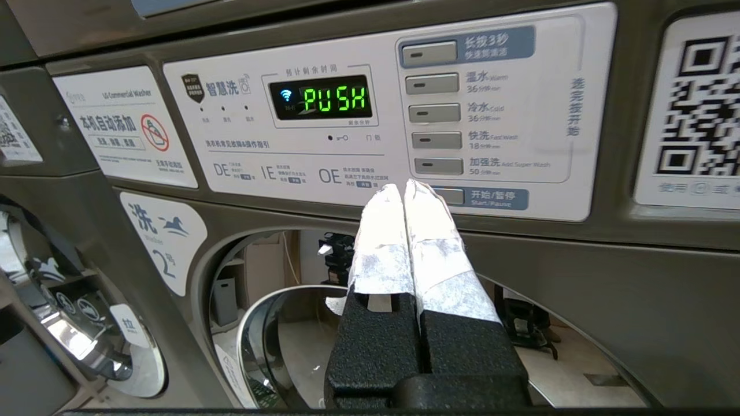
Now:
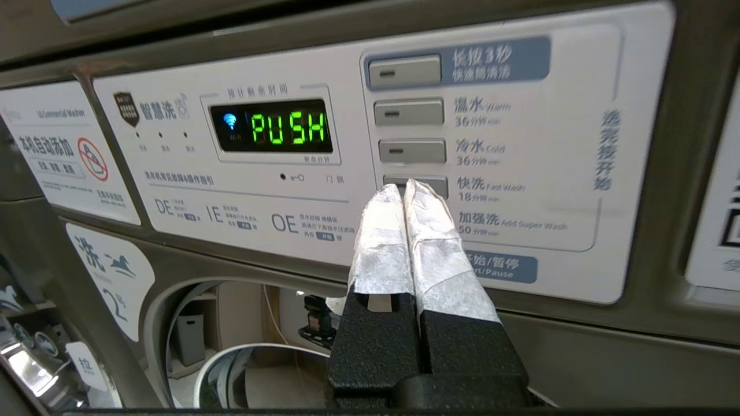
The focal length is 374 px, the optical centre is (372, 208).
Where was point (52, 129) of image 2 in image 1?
[116, 108]
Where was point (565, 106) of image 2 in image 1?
[545, 75]
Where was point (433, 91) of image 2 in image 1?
[450, 67]
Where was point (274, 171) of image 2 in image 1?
[322, 133]
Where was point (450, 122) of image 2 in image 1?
[463, 89]
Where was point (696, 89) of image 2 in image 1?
[633, 62]
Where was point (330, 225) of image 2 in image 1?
[368, 175]
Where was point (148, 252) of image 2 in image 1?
[202, 211]
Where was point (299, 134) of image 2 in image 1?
[344, 103]
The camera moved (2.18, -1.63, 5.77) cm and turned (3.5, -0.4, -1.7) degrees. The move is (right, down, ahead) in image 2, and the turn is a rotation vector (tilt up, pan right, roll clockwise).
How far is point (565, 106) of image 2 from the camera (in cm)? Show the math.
In image 1: (545, 75)
Lens distortion: small
Corrected for the turn = (545, 75) rotated by (-3.5, 0.4, 1.7) degrees = (548, 105)
Disparity in x = 548 - 565 = -17 px
Pixels from centre = 548 - 372 = 176 px
Depth = (focal length * move right - pixels from centre * move ahead) / disparity = (374 * 2.18 - 176 * 5.77) / (-17) = (815.32 - 1015.52) / (-17) = -200.2 / (-17) = 11.8 cm
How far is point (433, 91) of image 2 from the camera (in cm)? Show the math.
In image 1: (450, 67)
Lens distortion: small
Corrected for the turn = (450, 67) rotated by (-3.5, 0.4, 1.7) degrees = (455, 95)
Disparity in x = 455 - 433 = 22 px
Pixels from centre = 455 - 372 = 83 px
Depth = (focal length * move right - pixels from centre * move ahead) / disparity = (374 * 2.18 - 83 * 5.77) / 22 = (815.32 - 478.91) / 22 = 336.41 / 22 = 15.3 cm
